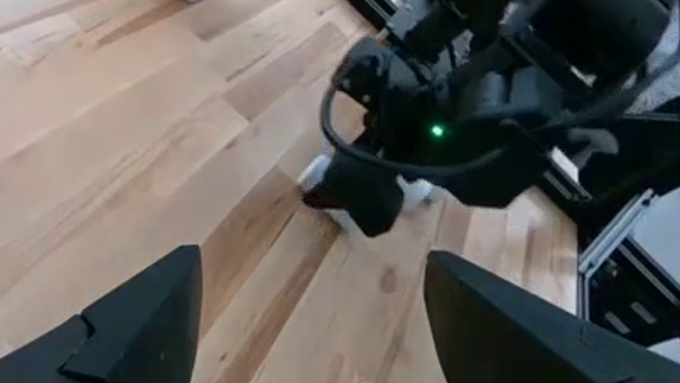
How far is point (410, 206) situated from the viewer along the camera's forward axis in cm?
61.7

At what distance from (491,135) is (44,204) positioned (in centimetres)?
28.4

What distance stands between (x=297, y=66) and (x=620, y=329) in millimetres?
685

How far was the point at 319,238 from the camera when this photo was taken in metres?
0.495

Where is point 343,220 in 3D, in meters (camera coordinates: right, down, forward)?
(0.001, 0.027, 0.533)

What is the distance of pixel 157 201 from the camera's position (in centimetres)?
40.0

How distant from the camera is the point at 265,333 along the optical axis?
0.401m

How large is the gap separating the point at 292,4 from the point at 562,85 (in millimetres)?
442

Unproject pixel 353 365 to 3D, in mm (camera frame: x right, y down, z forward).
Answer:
(9, 138, 441)

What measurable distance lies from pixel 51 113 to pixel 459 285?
1.232 ft

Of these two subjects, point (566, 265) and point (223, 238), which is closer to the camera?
point (223, 238)

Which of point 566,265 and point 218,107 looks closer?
point 218,107

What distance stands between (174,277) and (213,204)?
356 mm

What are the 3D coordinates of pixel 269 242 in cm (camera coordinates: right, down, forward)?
(-6.0, 4.2, 45.3)

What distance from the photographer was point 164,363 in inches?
3.12

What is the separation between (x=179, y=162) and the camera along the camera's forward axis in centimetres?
43.6

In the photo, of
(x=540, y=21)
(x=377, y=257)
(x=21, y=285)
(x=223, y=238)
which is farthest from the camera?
(x=377, y=257)

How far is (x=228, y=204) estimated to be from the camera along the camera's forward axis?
1.462 ft

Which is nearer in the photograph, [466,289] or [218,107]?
[466,289]

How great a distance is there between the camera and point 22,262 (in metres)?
0.311

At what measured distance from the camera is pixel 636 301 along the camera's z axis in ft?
2.961

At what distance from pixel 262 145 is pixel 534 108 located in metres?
0.267

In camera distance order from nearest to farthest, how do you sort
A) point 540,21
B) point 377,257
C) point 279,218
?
1. point 540,21
2. point 279,218
3. point 377,257
